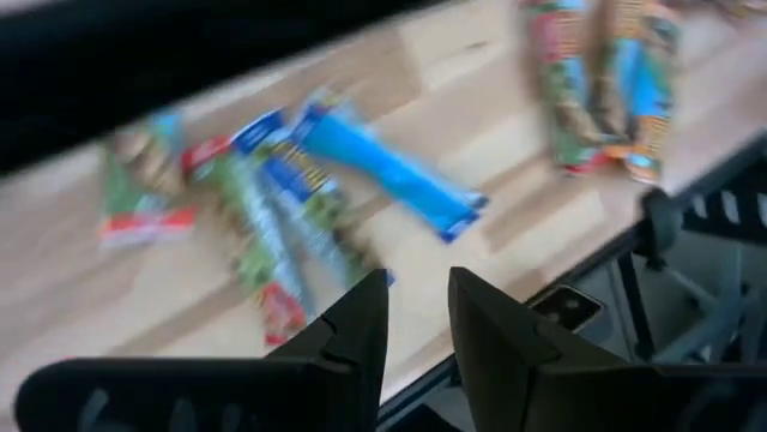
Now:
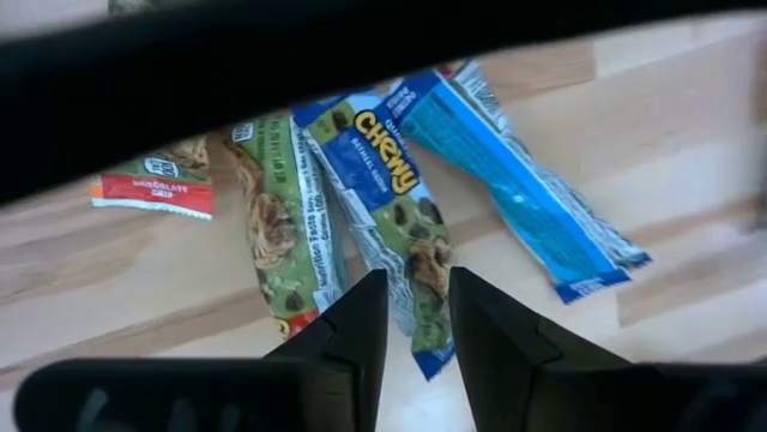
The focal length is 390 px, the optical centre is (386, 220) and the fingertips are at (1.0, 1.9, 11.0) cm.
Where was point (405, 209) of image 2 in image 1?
[322, 199]
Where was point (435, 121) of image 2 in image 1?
[329, 138]
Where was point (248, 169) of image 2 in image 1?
[213, 192]
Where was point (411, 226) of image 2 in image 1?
[328, 210]
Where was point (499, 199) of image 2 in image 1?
[383, 182]
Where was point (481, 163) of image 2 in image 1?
[365, 160]
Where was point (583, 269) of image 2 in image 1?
[450, 215]
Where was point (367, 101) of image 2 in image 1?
[283, 133]
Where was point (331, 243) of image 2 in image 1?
[279, 231]
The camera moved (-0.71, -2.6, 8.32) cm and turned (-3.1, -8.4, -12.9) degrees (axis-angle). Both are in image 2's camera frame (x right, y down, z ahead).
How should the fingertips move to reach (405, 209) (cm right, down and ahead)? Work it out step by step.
Match in image 1: (322, 199)
Lens distortion: small
Corrected for the turn = (322, 199) rotated by (3.1, 8.4, 12.9) degrees = (388, 171)
Shift in y = 171 - 209 = -38 px
Pixels from centre = 171 - 220 = -49 px
Depth = (focal length * move down - pixels from centre * move ahead) / shift = (390 * (-2.6) - (-49) * 8.32) / (-38) = (-1014 - (-407.68)) / (-38) = -606.32 / (-38) = 16.0 cm
Right of the camera = (x - centre x) * depth / focal length = (405 - 386) * 16.0 / 390 = 0.8 cm
Down from the camera = (y - centre y) * depth / focal length = (209 - 220) * 16.0 / 390 = -0.5 cm
From the fingertips = (right, down, depth) - fingertips = (0.8, -0.5, 16.0) - (1.0, 1.9, 11.0) = (-0.2, -2.4, 5.0) cm
Between the fingers? no
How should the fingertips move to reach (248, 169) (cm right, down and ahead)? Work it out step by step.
Match in image 1: (213, 192)
Lens distortion: small
Corrected for the turn = (213, 192) rotated by (3.1, 8.4, 12.9) degrees = (288, 143)
Shift in x = 288 - 248 = 40 px
Pixels from centre = 288 - 386 = -98 px
Depth = (focal length * move right - pixels from centre * move ahead) / shift = (390 * (-0.71) - (-98) * 8.32) / 40 = (-276.9 - (-815.36)) / 40 = 538.46 / 40 = 13.5 cm
Right of the camera = (x - centre x) * depth / focal length = (248 - 386) * 13.5 / 390 = -4.8 cm
Down from the camera = (y - centre y) * depth / focal length = (169 - 220) * 13.5 / 390 = -1.8 cm
From the fingertips = (right, down, depth) - fingertips = (-4.8, -1.8, 13.5) - (1.0, 1.9, 11.0) = (-5.8, -3.7, 2.5) cm
Between the fingers? no
